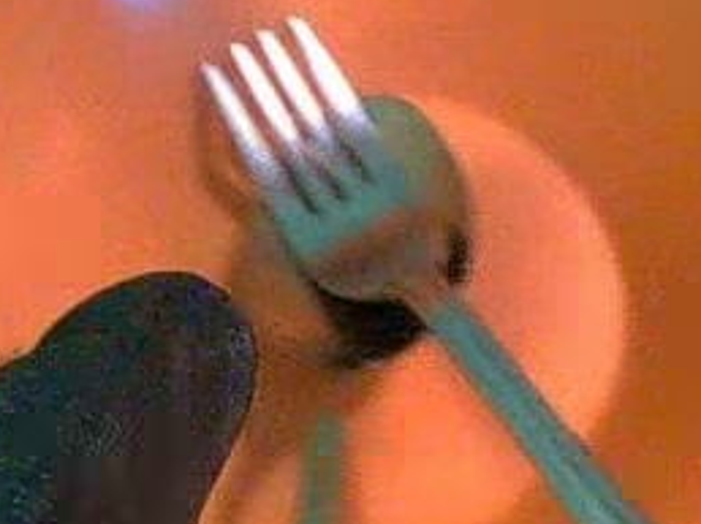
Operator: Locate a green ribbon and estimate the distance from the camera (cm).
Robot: Not in frame.
Operator: What distance is the surface at (408,419) from the camera at? (Unit: cm)
Robot: 21.6 centimetres.
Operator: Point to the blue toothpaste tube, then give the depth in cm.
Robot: Not in frame.
Operator: If you stretched a string from the metal fork seen at (343,172) straight to the surface at (362,218), how long would it be? (Unit: cm)
Robot: 1.0 centimetres.
